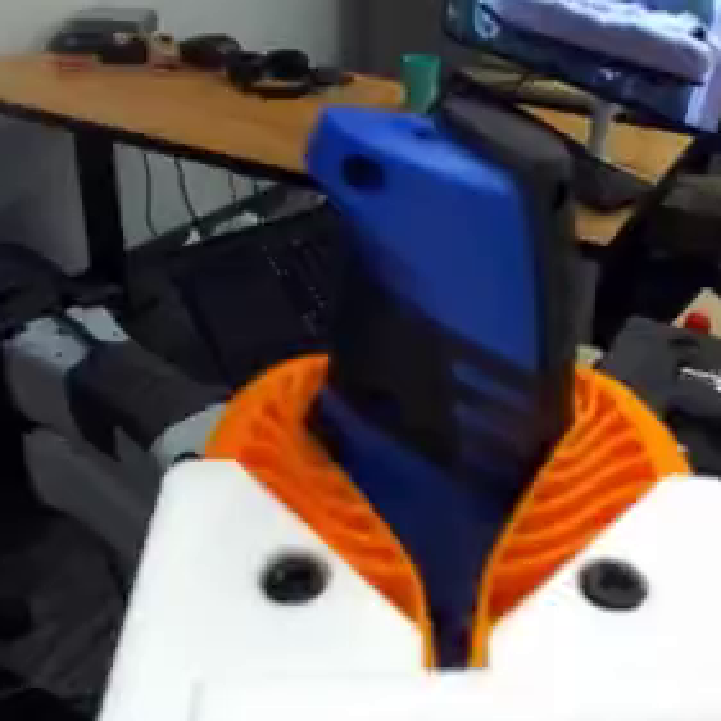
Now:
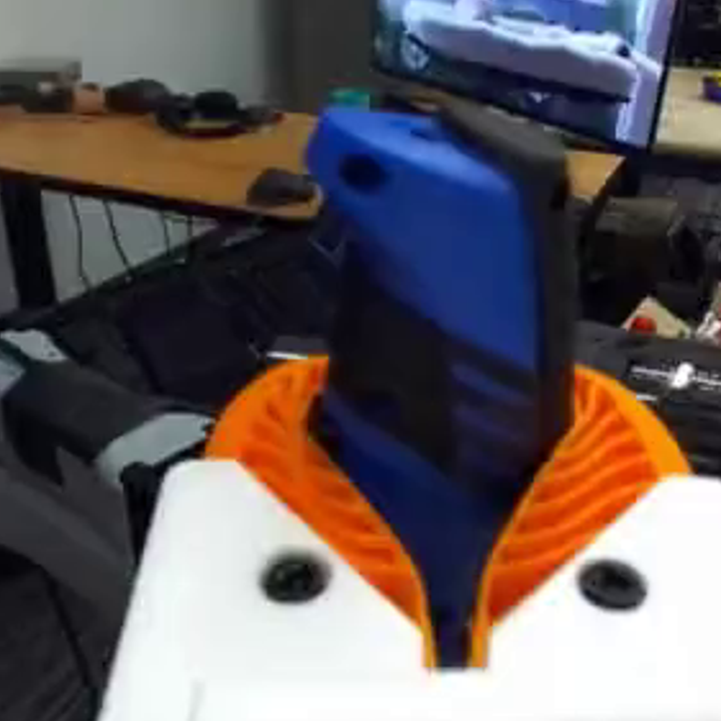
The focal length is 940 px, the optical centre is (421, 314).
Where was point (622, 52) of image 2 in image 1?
[697, 34]
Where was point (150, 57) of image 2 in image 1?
[228, 10]
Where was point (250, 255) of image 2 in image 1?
[308, 224]
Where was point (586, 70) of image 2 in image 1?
[659, 50]
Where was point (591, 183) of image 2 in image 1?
[657, 162]
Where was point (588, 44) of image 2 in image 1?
[663, 24]
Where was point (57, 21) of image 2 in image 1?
out of view
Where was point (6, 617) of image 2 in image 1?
[63, 552]
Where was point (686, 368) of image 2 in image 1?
out of view
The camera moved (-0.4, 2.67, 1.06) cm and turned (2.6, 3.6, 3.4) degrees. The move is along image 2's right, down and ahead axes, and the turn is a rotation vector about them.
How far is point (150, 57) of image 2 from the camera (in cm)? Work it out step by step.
Match in image 1: (228, 10)
Lens distortion: small
Without the rotation = (228, 10) rotated by (-2.6, -3.6, -3.4) degrees = (152, 66)
Disparity in y = 66 - 57 = 9 px, too small to triangulate
Depth by eye: about 328.0 cm
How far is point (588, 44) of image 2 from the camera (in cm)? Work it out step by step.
Match in image 1: (663, 24)
Lens distortion: small
Without the rotation = (663, 24) rotated by (-2.6, -3.6, -3.4) degrees = (582, 62)
Disparity in y = 62 - 44 = 18 px
Pixels from centre = 62 - 314 = -252 px
Depth = (focal length * move down - pixels from centre * move ahead) / disparity = (940 * 2.67 - (-252) * 1.06) / 18 = (2509.8 - (-267.12)) / 18 = 2776.92 / 18 = 154.3 cm
